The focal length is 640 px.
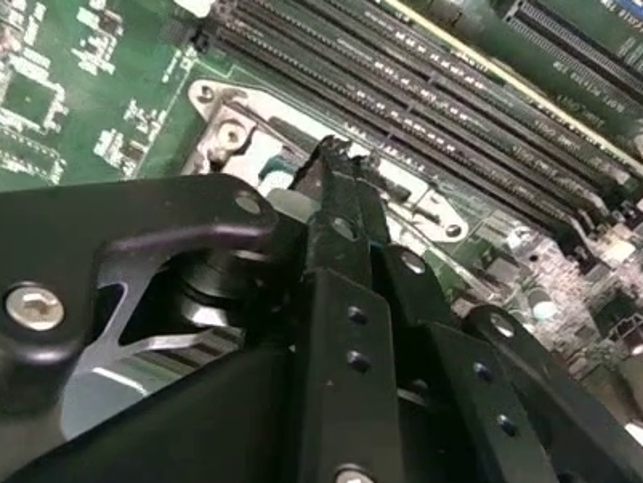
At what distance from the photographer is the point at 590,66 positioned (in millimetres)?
175

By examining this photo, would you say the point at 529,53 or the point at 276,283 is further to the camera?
the point at 529,53

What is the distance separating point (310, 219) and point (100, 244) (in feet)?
0.165

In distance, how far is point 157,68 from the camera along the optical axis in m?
0.183

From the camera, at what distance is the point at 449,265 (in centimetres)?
22.6

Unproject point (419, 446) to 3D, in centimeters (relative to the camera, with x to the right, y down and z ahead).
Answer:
(1.3, 2.6, 8.4)

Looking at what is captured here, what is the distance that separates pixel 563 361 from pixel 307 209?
165mm

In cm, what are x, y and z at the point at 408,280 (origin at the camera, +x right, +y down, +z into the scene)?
(1.6, 0.7, 11.8)

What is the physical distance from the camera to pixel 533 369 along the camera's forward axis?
108 millimetres

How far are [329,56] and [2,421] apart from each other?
136mm

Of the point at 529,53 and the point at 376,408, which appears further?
the point at 529,53

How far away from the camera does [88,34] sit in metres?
0.177

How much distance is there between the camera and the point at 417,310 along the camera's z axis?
0.359 ft

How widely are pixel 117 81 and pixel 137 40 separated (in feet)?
0.047

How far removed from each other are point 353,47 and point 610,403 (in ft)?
0.542

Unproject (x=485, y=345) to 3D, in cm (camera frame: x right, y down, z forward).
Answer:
(2.5, 1.6, 10.1)

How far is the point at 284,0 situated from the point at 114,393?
15.8 cm

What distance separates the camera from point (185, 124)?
0.635 ft

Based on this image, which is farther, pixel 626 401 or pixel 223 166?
pixel 626 401

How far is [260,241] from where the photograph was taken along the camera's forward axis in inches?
4.21

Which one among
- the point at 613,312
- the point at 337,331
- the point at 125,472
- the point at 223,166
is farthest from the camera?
the point at 613,312

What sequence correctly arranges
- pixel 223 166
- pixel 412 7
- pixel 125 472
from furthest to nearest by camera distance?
pixel 223 166
pixel 412 7
pixel 125 472

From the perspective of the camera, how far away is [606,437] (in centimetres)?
9.9
